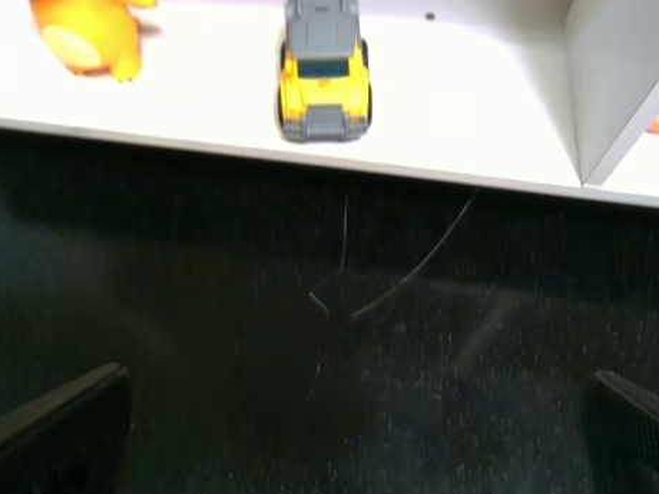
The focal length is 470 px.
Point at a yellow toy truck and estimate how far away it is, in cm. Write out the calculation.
Pixel: (324, 92)
Edges: (281, 70), (368, 70)
Size in the image = 368 − 281 = 87 px
Actual size ≈ 5.5 cm
Distance = focal length × actual size ÷ size in the image = 470 × 5.5 ÷ 87 = 29.7 cm
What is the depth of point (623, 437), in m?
0.082
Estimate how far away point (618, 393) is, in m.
0.087
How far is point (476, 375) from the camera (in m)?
0.335
